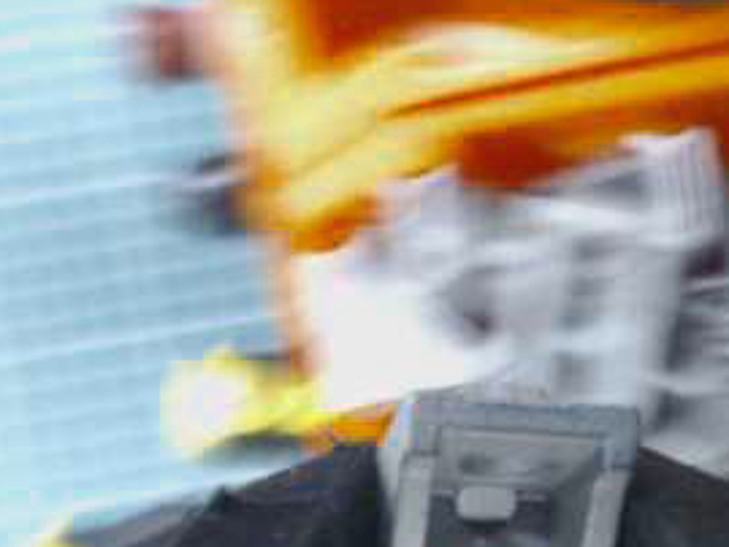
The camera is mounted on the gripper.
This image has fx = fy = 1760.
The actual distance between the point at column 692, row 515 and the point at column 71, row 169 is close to 17.9 inches.
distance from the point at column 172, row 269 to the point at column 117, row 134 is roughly 1.8 inches
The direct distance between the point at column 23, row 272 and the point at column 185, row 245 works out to 2.0 inches.
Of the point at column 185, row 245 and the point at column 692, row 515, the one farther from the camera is the point at column 185, row 245.
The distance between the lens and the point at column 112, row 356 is 21.6 inches.
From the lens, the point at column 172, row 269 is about 21.8 inches away.
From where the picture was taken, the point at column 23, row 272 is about 21.7 inches away.
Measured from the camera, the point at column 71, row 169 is 21.9 inches away.
